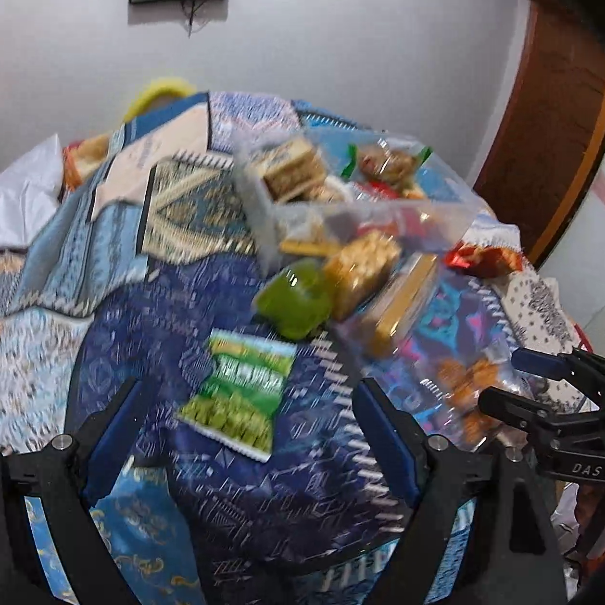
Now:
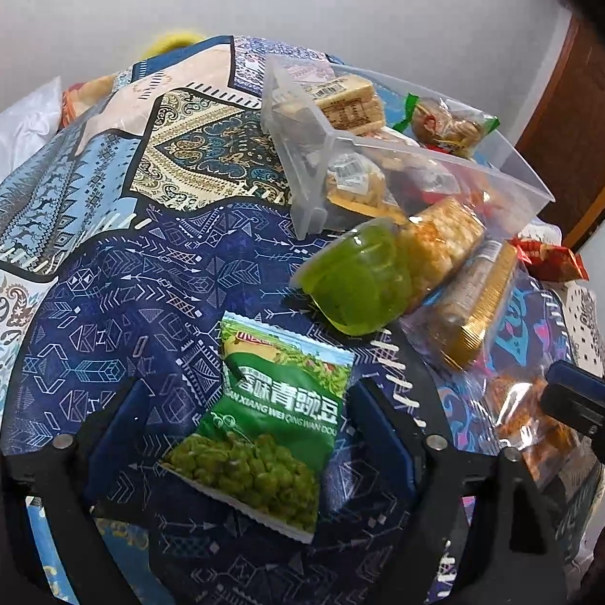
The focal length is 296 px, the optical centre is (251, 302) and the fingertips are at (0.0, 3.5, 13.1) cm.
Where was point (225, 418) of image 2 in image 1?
[211, 387]
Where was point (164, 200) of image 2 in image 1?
[166, 256]
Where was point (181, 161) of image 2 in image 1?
[175, 223]
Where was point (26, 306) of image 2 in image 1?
[72, 336]
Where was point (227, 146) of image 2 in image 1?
[209, 208]
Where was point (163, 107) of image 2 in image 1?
[157, 177]
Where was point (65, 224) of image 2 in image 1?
[95, 277]
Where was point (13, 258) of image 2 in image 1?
[56, 304]
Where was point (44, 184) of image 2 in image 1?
[69, 244]
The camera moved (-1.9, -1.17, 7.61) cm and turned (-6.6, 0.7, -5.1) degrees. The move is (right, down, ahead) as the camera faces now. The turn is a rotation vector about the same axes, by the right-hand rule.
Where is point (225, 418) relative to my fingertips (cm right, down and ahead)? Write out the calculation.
Same point in image 1: (211, 387)
Lens distortion: small
Without the rotation = (211, 387) rotated by (6.6, -0.7, 5.1) degrees = (203, 347)
Parallax in y = 347 - 418 = -71 px
Pixels from centre = 347 - 302 = 45 px
Depth = (focal length * move down - pixels from centre * move ahead) / parallax = (296 * (-1.17) - 45 * 7.61) / (-71) = (-346.32 - 342.45) / (-71) = -688.77 / (-71) = 9.7 cm
Right of the camera ≈ -0.9 cm
Down from the camera ≈ 4.0 cm
From the fingertips = (right, down, depth) - fingertips = (-0.9, 4.0, 9.7) - (0.0, 3.5, 13.1) = (-0.9, 0.5, -3.4) cm
Between the fingers? maybe
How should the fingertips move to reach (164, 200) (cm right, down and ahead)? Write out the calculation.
Same point in image 1: (166, 256)
Lens distortion: too large to triangulate
Depth ≈ 18.7 cm
Right of the camera ≈ -5.9 cm
Down from the camera ≈ -6.9 cm
From the fingertips = (right, down, depth) - fingertips = (-5.9, -6.9, 18.7) - (0.0, 3.5, 13.1) = (-5.9, -10.4, 5.6) cm
Between the fingers? no
